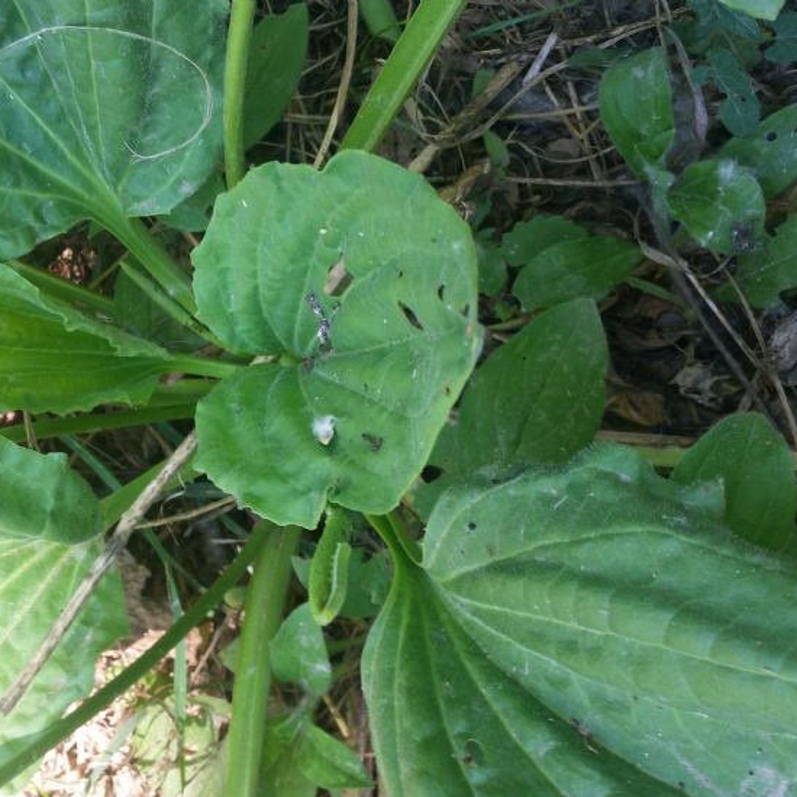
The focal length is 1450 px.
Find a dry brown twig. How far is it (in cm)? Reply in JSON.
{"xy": [96, 573], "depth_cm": 34.6}
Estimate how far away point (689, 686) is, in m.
0.291
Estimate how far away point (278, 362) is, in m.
0.340
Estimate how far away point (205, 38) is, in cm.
35.5
